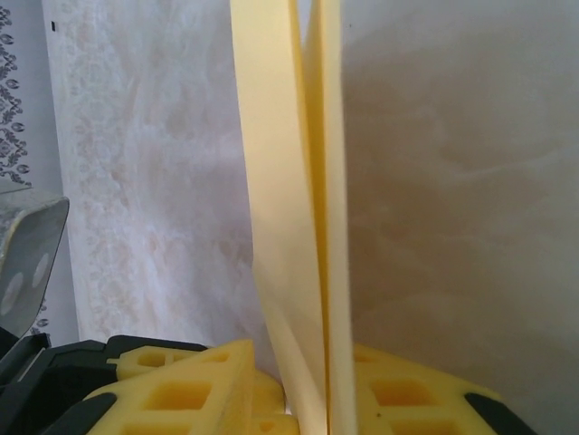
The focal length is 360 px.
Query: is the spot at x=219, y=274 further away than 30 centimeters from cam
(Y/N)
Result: N
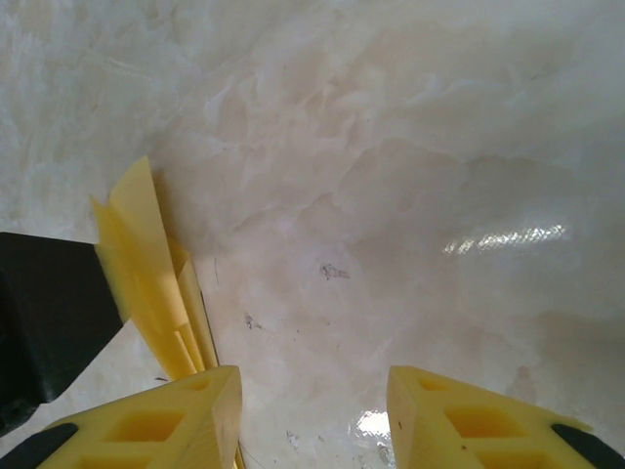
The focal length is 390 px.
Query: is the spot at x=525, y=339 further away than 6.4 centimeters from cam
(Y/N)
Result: Y
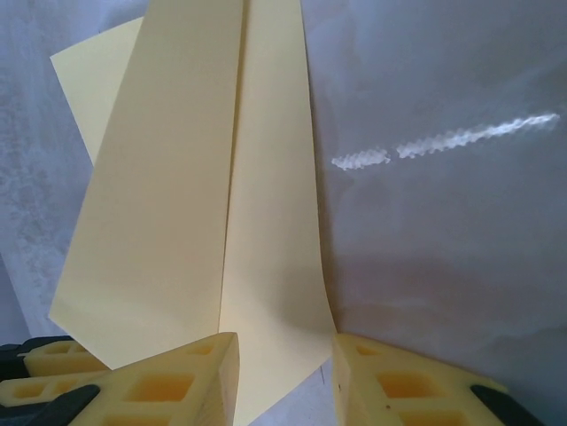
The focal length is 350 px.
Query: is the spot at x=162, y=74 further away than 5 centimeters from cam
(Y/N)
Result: Y
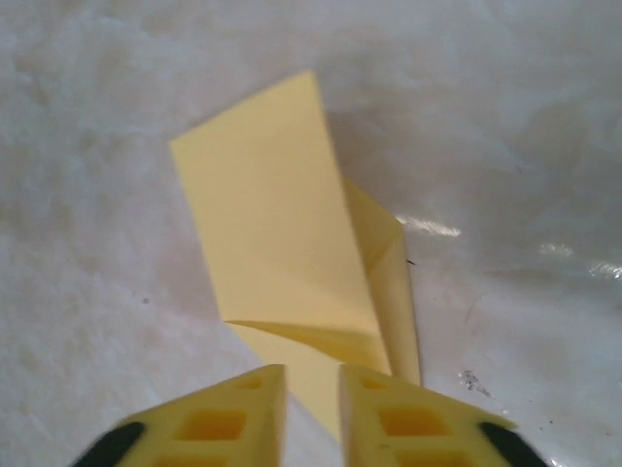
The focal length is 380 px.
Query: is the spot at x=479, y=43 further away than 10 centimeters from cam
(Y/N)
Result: Y
